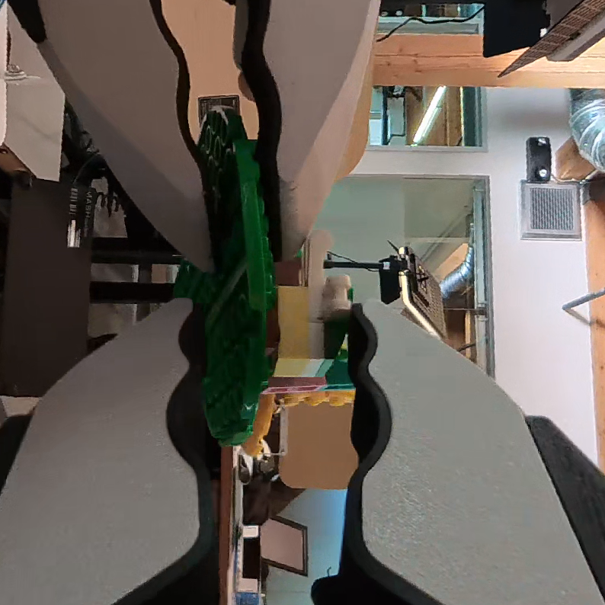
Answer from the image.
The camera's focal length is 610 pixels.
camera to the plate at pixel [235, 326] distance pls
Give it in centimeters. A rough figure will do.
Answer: Around 13 cm.
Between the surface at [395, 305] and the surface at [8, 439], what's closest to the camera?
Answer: The surface at [8, 439].
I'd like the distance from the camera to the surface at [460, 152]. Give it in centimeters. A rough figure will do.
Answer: Around 434 cm.
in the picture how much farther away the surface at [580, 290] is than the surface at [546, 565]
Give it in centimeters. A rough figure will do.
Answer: Around 413 cm.
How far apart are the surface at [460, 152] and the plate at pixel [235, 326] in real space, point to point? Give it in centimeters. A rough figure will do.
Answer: Around 447 cm.
